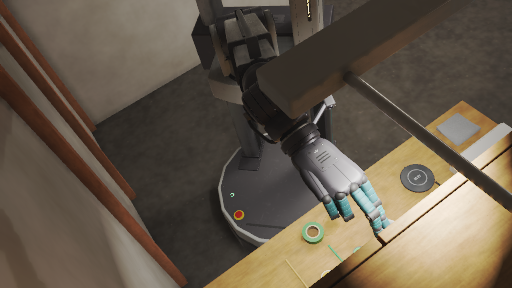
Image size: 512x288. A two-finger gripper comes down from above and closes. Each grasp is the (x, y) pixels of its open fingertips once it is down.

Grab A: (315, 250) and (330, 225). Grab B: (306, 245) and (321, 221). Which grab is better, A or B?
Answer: B

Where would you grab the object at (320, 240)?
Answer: [[298, 235], [328, 232]]

